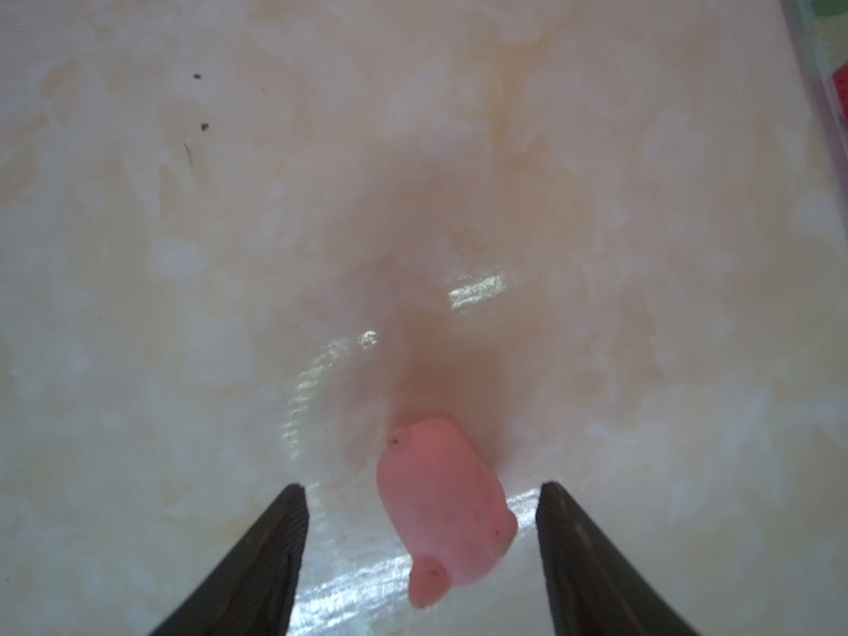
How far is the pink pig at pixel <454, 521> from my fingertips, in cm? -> 1.2
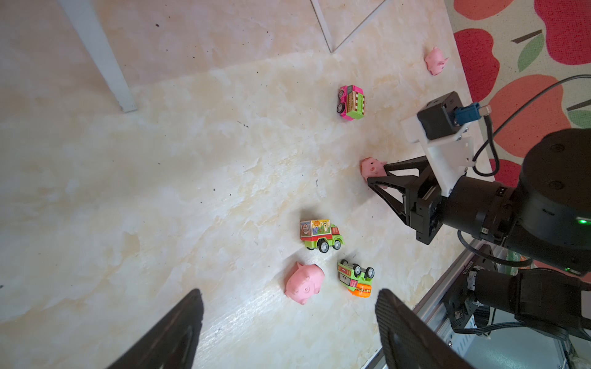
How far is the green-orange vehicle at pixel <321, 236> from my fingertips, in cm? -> 16.1
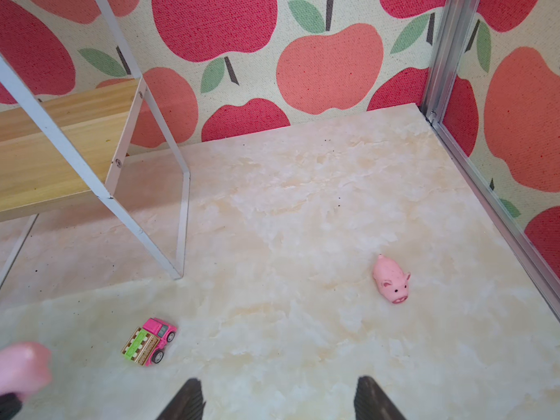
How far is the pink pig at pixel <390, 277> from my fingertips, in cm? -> 23.5
